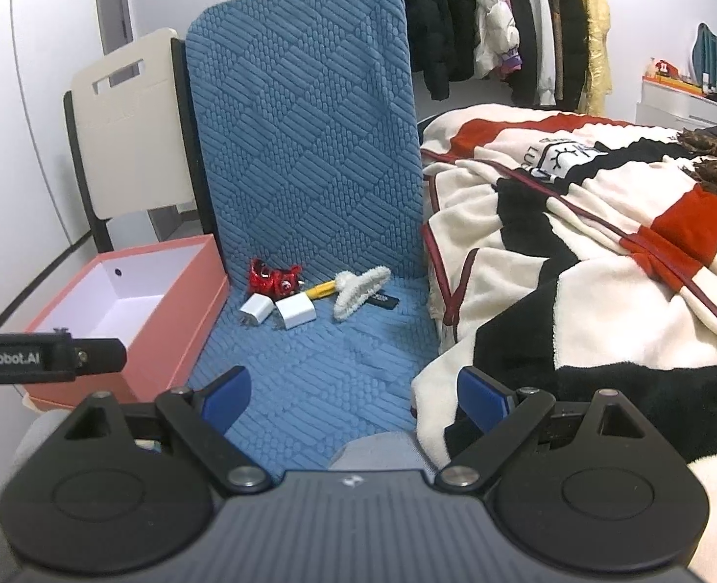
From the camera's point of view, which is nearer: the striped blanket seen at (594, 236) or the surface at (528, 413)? The surface at (528, 413)
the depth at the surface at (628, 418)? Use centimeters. ~6.7 centimeters
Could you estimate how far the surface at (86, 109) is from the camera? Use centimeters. ~51.7 centimeters
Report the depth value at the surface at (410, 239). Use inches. ~23.3 inches
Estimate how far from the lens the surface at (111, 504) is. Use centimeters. ~4.1 centimeters
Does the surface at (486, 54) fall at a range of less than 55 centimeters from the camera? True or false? False
